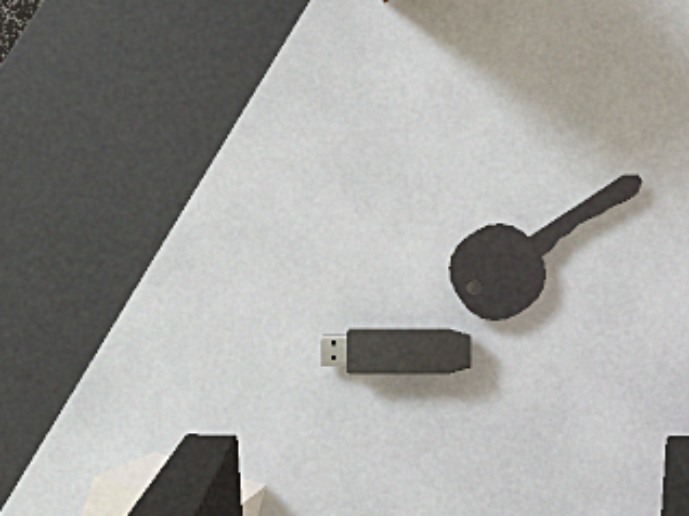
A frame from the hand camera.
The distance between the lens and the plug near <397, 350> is 21.1 centimeters.
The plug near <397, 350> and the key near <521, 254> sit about 4.0 centimeters from each other.
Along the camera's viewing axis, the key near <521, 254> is 21.1 centimeters out.
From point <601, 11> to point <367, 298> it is 10.1 centimeters.
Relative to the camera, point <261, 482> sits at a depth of 22.1 centimeters.
